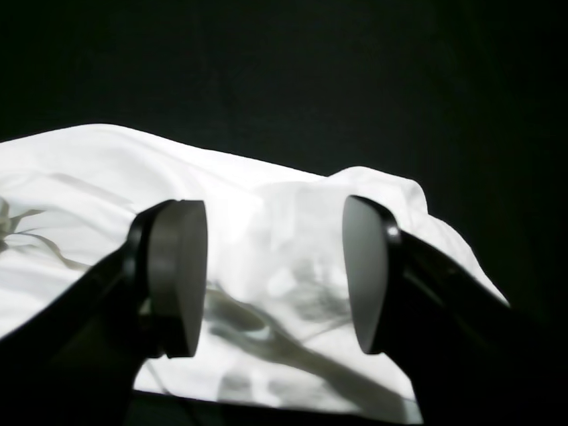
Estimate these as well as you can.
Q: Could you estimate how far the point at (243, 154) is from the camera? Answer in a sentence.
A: The distance between the lens and the point at (243, 154) is 30.1 cm.
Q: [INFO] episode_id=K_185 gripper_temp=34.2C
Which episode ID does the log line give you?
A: The episode ID is K_185.
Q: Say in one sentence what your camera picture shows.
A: A crumpled piece of white fabric lies on a dark surface, with my two gripper fingers in front of it.
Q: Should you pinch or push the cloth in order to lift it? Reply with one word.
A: Pinch
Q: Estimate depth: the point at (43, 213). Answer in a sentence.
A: The range from the camera to the point at (43, 213) is 22.6 cm.
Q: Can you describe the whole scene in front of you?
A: A brightly lit white cloth with folds and wrinkles is spread across a very dark, nearly black background. My two dark gripper fingers reach in from the left and right, open, and cast shadows near the lower part of the cloth.
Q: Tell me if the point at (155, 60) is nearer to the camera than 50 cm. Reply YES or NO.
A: YES
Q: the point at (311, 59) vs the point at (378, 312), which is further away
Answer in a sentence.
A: Looking at the point at (311, 59) and the point at (378, 312), the one further back is the point at (311, 59).
